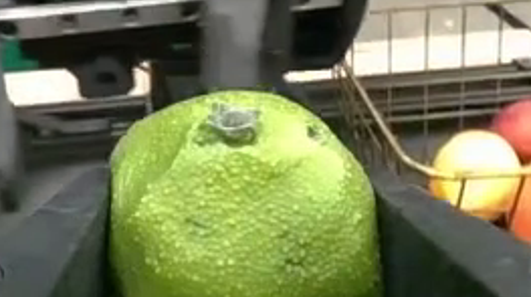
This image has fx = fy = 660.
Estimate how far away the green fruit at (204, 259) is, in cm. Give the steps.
Actual size ≈ 3.4 cm
Edge pixels: (112, 265), (376, 249)
Size in pixels = √((376 - 112)² + (265 - 249)²) = 264 px
Distance from the camera = focal length × actual size / size in pixels = 660 × 3.4 / 264 = 8.5 cm
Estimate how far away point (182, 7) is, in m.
0.217
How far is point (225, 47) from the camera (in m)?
0.177
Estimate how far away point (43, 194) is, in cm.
51.2
